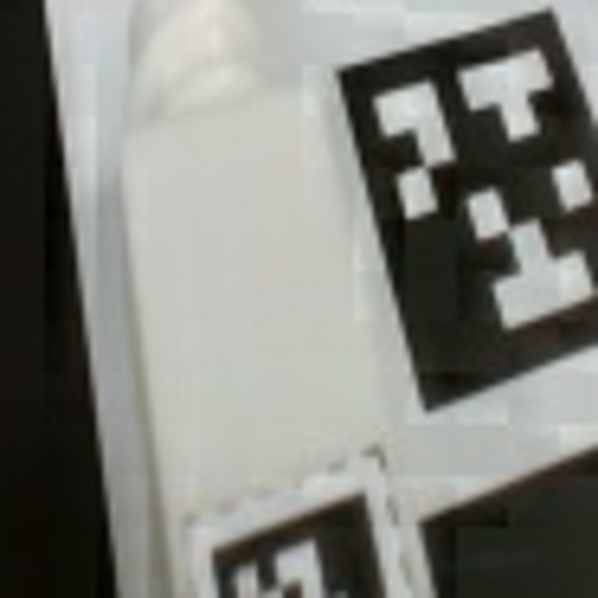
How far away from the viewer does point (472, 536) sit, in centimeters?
Close to 16.0 cm.

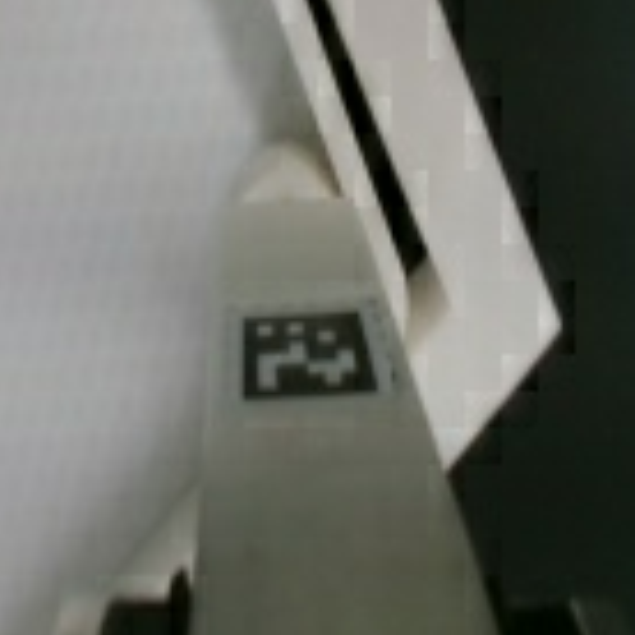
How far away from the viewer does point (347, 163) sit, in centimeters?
Close to 17.6 cm.

